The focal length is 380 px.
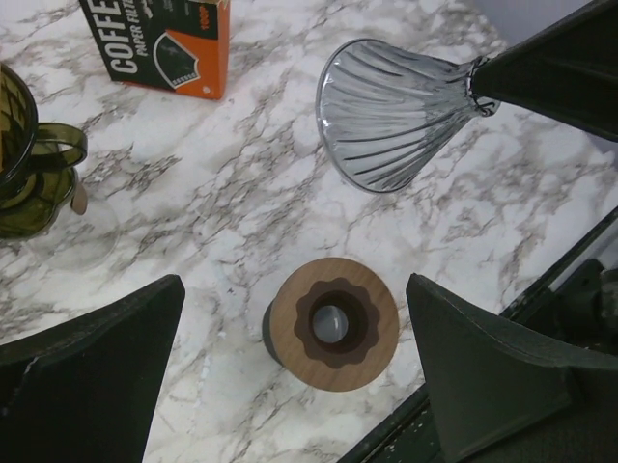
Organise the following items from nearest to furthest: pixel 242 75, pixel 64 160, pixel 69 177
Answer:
pixel 64 160 → pixel 69 177 → pixel 242 75

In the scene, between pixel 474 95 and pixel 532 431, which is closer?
pixel 532 431

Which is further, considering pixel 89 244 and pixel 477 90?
pixel 89 244

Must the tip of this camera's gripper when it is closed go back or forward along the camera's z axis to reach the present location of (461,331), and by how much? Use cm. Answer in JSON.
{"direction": "back", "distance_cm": 5.1}

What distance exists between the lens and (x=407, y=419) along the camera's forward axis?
0.416m

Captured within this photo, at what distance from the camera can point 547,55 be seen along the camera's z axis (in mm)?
179

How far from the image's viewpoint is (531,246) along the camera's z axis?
514 mm

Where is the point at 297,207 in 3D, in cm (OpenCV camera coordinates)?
(-1.7, -3.5, 46.1)

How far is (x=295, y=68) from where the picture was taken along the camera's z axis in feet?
1.708

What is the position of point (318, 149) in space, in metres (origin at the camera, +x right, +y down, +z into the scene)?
(0.008, -0.112, 0.490)

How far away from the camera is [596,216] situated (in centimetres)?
55.3

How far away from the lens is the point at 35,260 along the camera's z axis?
0.386m

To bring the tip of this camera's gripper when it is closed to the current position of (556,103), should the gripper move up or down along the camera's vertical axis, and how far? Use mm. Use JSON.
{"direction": "up", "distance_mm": 84}

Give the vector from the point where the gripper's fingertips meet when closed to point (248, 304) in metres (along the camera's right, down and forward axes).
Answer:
(-0.063, 0.056, 0.268)

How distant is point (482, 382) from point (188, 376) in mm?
358

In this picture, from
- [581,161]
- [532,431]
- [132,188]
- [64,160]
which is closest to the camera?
[532,431]

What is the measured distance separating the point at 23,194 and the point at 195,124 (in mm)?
233

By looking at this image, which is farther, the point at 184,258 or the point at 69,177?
the point at 184,258

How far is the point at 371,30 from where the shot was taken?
1.865ft

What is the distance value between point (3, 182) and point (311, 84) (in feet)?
1.296

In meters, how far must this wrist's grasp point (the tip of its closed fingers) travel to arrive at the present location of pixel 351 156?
0.127

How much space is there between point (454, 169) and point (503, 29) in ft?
1.022

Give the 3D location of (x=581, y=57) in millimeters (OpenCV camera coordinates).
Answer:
(123, -82, 171)

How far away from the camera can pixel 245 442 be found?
377 mm

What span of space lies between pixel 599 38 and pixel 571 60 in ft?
0.039

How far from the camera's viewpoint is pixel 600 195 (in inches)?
22.30

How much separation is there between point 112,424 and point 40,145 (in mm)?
224
